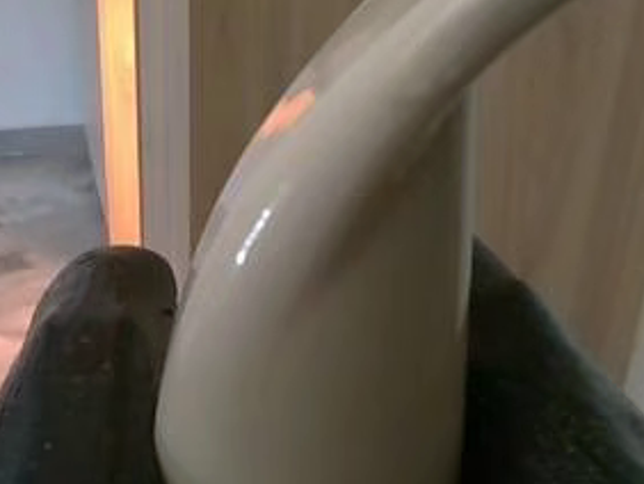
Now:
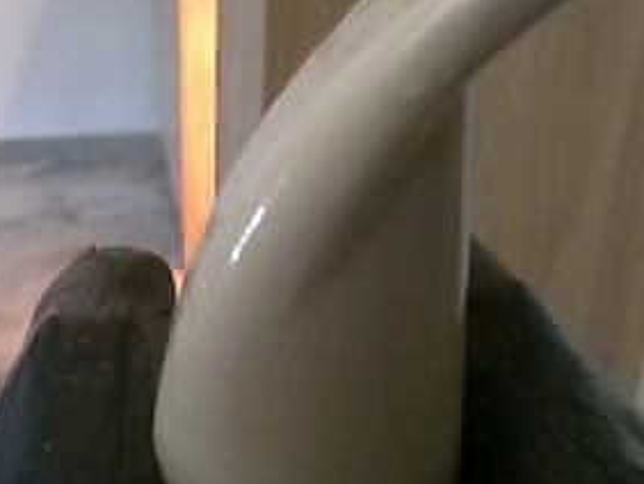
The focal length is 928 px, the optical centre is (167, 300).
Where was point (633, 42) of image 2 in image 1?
[615, 51]
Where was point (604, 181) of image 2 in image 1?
[580, 208]
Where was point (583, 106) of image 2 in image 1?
[558, 124]
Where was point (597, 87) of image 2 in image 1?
[574, 103]
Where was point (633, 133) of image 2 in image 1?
[614, 154]
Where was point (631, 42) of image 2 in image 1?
[613, 51]
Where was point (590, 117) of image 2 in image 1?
[566, 137]
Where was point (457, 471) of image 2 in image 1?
on the gripper
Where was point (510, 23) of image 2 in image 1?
on the gripper
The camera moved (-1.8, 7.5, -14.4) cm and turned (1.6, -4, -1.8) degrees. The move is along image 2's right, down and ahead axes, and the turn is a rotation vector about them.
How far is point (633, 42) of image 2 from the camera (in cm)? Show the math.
In image 1: (615, 51)
Lens distortion: small
With the camera's turn undone = (615, 51) rotated by (-1.6, 4, 1.8) degrees = (702, 85)
Disparity in x = 702 - 633 = 69 px
Pixels from centre = 702 - 167 = 535 px
Depth = (focal length × move right - pixels from centre × move ahead) / disparity = (928 × (-1.8) - 535 × (-14.4)) / 69 = (-1670.4 - (-7704)) / 69 = 6033.6 / 69 = 87.4 cm
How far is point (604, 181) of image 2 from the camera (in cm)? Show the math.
In image 1: (580, 208)
Lens distortion: small
With the camera's turn undone = (580, 208) rotated by (-1.6, 4, 1.8) degrees = (662, 246)
Disparity in y = 246 - 181 = 65 px
Pixels from centre = 246 - 300 = -54 px
Depth = (focal length × move down - pixels from centre × move ahead) / disparity = (928 × 7.5 - (-54) × (-14.4)) / 65 = (6960 - 777.6) / 65 = 6182.4 / 65 = 95.1 cm
